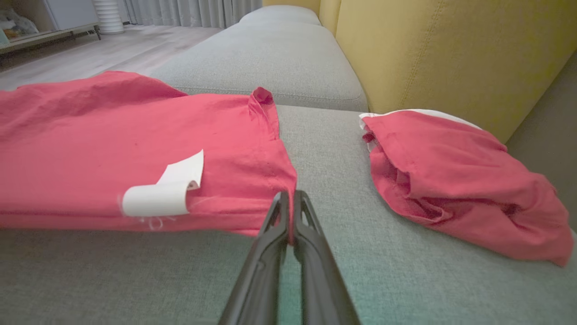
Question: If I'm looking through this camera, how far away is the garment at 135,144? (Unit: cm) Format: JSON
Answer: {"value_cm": 20.3}

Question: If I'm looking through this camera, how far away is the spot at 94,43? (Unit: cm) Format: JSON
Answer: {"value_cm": 214.5}

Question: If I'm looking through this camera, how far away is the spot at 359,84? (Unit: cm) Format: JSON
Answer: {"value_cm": 56.2}

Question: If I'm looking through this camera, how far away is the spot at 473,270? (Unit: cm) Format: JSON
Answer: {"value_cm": 15.1}

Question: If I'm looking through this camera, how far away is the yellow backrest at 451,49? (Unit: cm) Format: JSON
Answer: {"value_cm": 37.3}

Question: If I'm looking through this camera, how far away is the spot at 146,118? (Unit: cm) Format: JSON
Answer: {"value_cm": 25.3}

